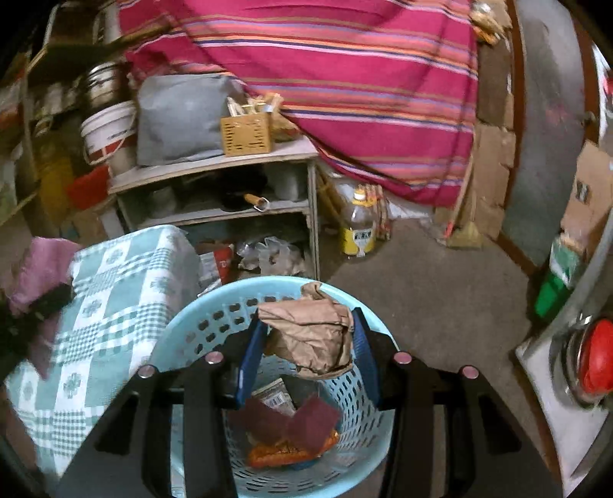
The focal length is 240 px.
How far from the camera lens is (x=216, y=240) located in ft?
3.34

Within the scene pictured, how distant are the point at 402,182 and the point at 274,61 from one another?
87.3cm

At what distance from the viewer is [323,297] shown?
0.12 metres

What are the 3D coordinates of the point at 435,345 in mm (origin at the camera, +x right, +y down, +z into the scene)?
(465, 341, 718)

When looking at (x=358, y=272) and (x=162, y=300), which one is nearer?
(x=162, y=300)

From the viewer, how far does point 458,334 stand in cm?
73.7

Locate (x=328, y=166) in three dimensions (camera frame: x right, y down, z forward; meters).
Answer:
(0.103, -0.426, 1.120)

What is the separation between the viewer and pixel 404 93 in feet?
2.81

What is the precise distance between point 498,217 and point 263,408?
5.070 ft

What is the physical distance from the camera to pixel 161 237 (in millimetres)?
424

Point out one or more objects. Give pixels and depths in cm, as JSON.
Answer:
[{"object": "light-blue basket", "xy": [191, 325], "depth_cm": 24.0}]

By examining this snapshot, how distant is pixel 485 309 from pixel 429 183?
0.74 m

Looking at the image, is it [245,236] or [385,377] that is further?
[245,236]

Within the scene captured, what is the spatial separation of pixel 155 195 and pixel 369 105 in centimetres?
98.6

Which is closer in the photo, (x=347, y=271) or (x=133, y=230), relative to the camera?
(x=133, y=230)

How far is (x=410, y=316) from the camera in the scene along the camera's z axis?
0.84 m

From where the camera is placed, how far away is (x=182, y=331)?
229mm

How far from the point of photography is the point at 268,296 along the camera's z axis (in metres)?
0.29
